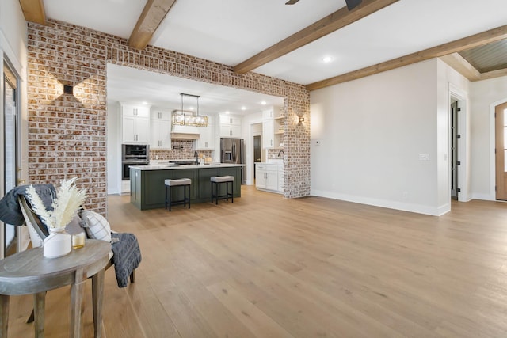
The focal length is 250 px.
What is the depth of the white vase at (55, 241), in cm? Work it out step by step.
Opposite edges: (57, 227), (57, 258)
True span ≈ 16.8 cm
Span in the image = 258 - 227 = 31 px
Depth = focal length * true span / span in the image = 250 * 16.8 / 31 = 135.5 cm
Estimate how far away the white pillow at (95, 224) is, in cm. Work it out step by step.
Opposite edges: (81, 210), (110, 242)
True span ≈ 31.5 cm
Span in the image = sqrt((110 - 81)^2 + (242 - 210)^2) = 43 px
Depth = focal length * true span / span in the image = 250 * 31.5 / 43 = 183.1 cm
